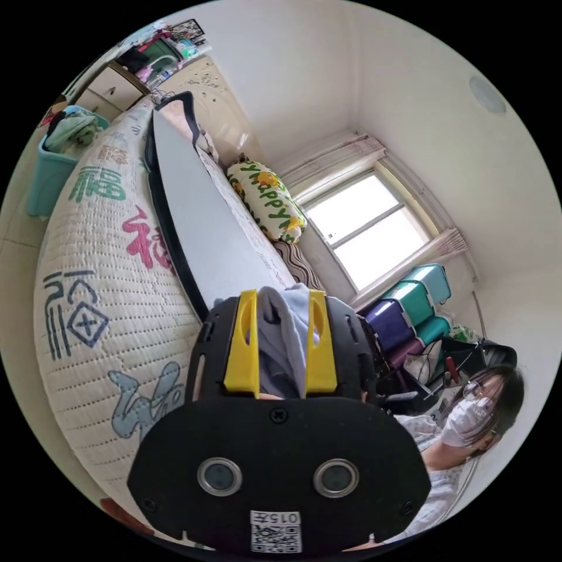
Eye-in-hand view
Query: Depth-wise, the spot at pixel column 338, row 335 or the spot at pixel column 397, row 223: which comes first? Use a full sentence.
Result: Depth-wise, of the spot at pixel column 338, row 335 and the spot at pixel column 397, row 223, the nearer is the spot at pixel column 338, row 335.
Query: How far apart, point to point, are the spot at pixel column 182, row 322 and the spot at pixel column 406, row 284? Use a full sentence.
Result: The estimated distance from the spot at pixel column 406, row 284 to the spot at pixel column 182, row 322 is 190 centimetres.
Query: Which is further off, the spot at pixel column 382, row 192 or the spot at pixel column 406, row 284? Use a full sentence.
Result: Between the spot at pixel column 382, row 192 and the spot at pixel column 406, row 284, the greater distance from the camera belongs to the spot at pixel column 382, row 192.
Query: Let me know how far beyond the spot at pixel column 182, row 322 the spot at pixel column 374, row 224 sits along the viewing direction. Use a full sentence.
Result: Seen from the camera, the spot at pixel column 374, row 224 lies further off than the spot at pixel column 182, row 322 by about 194 centimetres.
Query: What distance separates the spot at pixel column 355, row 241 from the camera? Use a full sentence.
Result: Along the camera's viewing axis, the spot at pixel column 355, row 241 is 215 centimetres out.
